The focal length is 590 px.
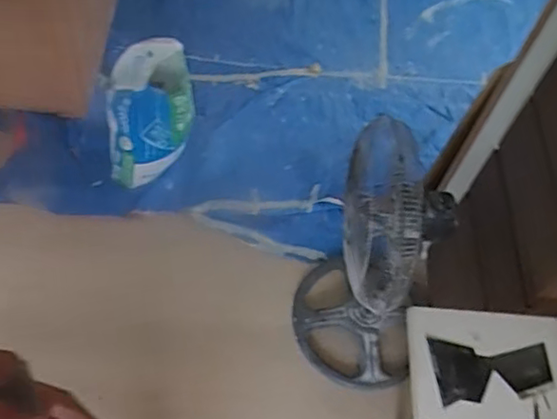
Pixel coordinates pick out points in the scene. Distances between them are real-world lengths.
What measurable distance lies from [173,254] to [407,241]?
967mm

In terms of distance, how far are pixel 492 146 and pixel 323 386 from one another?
92.2 cm

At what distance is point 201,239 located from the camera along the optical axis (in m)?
2.14

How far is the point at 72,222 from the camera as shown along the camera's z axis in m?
2.12

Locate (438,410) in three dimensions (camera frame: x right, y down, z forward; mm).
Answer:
(316, 397, 1172)

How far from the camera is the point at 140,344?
2027mm

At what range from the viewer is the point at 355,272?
1.48m

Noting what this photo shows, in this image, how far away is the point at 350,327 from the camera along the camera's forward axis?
2004mm

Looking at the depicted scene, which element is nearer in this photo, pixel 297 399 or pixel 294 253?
pixel 297 399

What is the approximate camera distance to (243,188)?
239.3cm

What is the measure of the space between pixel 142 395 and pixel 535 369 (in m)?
1.25

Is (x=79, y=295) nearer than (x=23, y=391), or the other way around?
(x=23, y=391)

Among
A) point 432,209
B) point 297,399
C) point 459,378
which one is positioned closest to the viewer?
point 459,378

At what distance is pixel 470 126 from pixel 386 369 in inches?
32.46

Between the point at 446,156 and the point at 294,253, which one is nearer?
the point at 446,156

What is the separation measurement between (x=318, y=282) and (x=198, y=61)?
1163 mm

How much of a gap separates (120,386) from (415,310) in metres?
1.13

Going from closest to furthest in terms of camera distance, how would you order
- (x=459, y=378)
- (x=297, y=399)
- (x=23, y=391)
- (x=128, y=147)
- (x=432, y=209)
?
(x=23, y=391) < (x=459, y=378) < (x=432, y=209) < (x=297, y=399) < (x=128, y=147)

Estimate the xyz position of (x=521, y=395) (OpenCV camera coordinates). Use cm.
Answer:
(49.1, 37.6, 120.2)

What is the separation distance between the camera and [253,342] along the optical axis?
203.3 centimetres

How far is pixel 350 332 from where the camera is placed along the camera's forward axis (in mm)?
2003

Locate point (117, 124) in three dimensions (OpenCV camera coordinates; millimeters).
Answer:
(-552, -291, 2035)

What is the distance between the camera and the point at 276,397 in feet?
6.35
